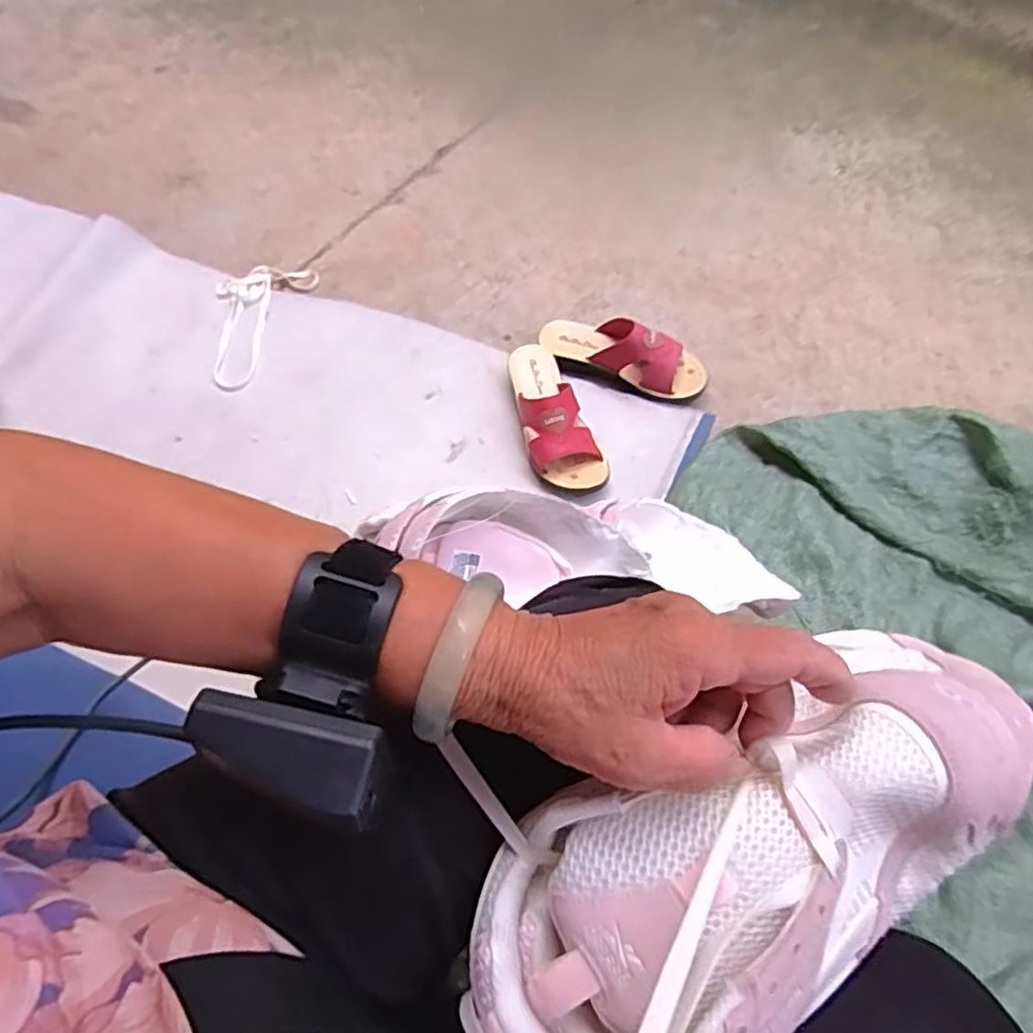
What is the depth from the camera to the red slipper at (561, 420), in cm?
90.9
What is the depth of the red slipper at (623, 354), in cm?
95.6
